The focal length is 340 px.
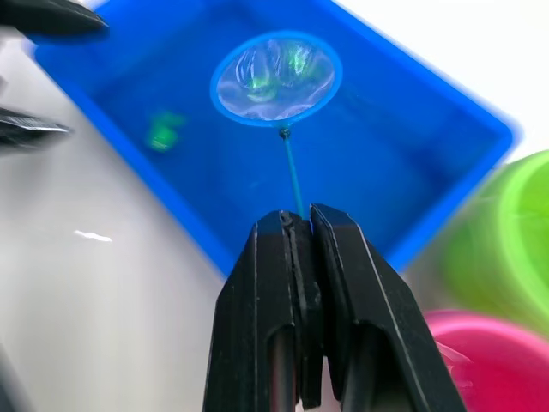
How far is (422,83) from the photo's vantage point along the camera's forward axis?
0.226 m

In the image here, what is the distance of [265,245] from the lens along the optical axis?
0.227 feet

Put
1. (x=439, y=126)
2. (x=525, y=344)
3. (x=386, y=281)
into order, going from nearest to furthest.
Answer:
(x=386, y=281), (x=525, y=344), (x=439, y=126)

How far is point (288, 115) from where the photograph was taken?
190mm

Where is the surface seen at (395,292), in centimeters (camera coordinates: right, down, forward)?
(2.2, 1.6, 6.1)

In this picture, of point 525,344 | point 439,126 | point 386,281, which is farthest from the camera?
point 439,126

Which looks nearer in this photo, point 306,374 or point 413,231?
point 306,374

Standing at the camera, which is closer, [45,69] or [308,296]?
[308,296]

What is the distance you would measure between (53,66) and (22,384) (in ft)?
0.751

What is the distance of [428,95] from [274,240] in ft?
0.679

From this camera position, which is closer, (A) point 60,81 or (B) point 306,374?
(B) point 306,374

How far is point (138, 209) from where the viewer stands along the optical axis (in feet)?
0.898

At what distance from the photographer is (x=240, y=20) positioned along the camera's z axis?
32.0cm

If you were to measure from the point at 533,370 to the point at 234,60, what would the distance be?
0.754 ft

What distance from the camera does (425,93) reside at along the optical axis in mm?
229

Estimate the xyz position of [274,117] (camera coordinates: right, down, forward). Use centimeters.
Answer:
(0.0, -4.8, 19.1)

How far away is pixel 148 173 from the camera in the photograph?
21.2 cm

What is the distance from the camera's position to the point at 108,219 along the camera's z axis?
276 millimetres

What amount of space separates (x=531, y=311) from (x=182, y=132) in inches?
10.04

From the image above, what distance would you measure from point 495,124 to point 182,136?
0.222 metres

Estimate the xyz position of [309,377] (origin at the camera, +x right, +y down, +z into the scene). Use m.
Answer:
(0.007, 0.033, 0.064)

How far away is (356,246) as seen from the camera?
0.220 ft

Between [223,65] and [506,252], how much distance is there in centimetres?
18.6
